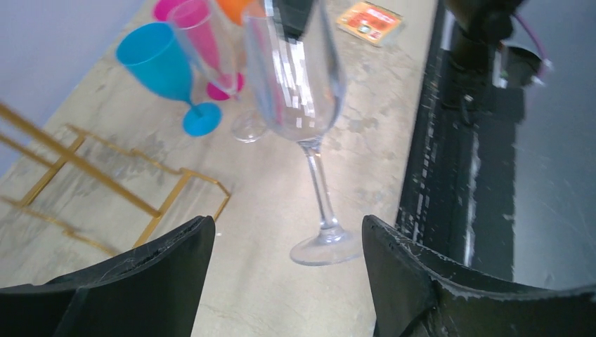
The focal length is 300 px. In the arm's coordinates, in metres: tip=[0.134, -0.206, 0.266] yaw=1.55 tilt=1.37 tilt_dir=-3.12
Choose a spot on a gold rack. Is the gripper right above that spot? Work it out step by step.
Gold rack: at (69, 157)
Going straight down, the gripper lands at: (334, 297)
Error right in the picture: about -0.222 m
Error up in the picture: about 0.096 m
Picture right, in the arm's axes = (cos(yaw), sin(yaw)) = (cos(1.55), sin(1.55)) = (0.021, 1.000)
Picture up, in the arm's axes = (-sin(yaw), cos(yaw)) = (-1.000, 0.021)
Move = error right * picture right + error up * picture up = -0.222 * (0.021, 1.000) + 0.096 * (-1.000, 0.021) = (-0.101, -0.220) m
New position = tip + move = (0.134, -0.206) + (-0.101, -0.220) = (0.033, -0.426) m
Distance to move = sqrt((-0.101)^2 + (-0.220)^2) = 0.242 m
Lined up (within 0.02 m)? 0.242 >= 0.02, so no
